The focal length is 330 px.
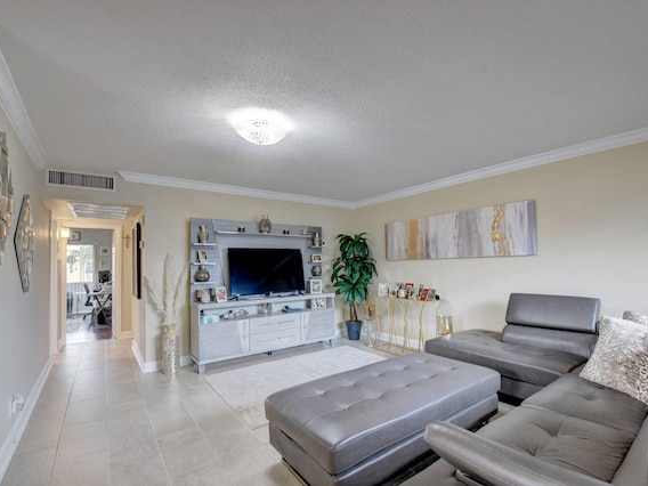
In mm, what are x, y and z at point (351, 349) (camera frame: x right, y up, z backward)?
(421, -1567, -4868)

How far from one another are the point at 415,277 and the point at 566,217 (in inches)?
82.4

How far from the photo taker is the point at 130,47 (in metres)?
1.74

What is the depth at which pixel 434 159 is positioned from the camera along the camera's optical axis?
3552 mm

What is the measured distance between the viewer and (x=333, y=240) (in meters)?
5.85

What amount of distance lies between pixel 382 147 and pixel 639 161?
227cm

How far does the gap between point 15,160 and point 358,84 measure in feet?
8.71

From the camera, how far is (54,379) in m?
4.00

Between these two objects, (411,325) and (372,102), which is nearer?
(372,102)

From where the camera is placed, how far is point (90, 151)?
10.8 feet

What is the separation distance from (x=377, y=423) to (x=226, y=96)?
218 centimetres

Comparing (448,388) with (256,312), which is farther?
(256,312)

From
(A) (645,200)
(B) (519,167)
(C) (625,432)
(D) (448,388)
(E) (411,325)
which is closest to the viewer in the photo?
(C) (625,432)

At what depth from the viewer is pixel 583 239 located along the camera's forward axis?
10.3ft

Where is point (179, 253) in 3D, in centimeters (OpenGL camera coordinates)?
(-186, -14, -442)

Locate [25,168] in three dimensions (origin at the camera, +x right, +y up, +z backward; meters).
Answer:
(-2.59, 0.65, -3.03)

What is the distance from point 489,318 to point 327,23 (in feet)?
11.8

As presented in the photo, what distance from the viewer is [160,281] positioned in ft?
14.0

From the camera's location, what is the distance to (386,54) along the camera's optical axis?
1775 millimetres

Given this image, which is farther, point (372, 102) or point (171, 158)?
point (171, 158)

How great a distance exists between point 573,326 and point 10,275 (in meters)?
4.54

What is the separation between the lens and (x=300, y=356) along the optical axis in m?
4.56

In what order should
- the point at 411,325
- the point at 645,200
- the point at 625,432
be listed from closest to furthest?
1. the point at 625,432
2. the point at 645,200
3. the point at 411,325
